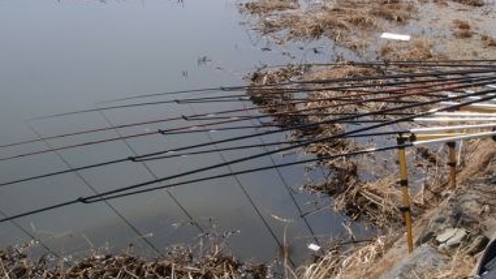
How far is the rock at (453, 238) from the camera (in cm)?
421.5
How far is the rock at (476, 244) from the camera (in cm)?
403.3
